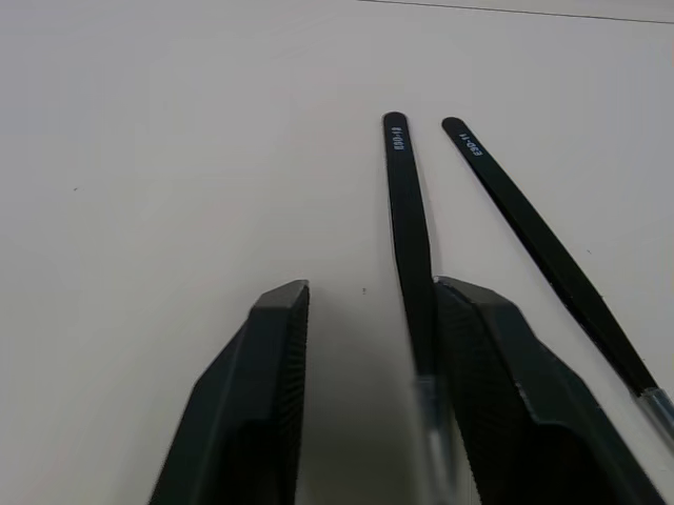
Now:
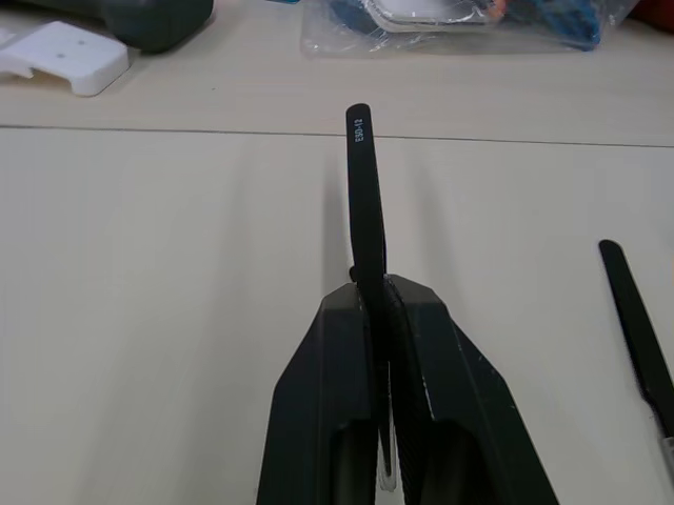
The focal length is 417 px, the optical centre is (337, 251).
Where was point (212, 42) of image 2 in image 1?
out of view
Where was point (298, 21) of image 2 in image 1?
out of view
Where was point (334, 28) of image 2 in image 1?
out of view
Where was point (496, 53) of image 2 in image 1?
out of view
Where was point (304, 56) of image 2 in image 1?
out of view
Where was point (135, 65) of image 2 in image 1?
out of view
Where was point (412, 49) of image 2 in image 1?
out of view
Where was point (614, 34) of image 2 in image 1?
out of view
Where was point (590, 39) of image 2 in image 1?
out of view
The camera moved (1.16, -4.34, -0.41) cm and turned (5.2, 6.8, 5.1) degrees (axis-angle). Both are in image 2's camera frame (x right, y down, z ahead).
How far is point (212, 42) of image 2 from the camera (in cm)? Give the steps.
In image 1: out of view, so can't triangulate
Depth ≈ 30.7 cm
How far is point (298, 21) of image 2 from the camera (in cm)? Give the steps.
In image 1: out of view, so can't triangulate
Depth ≈ 33.5 cm
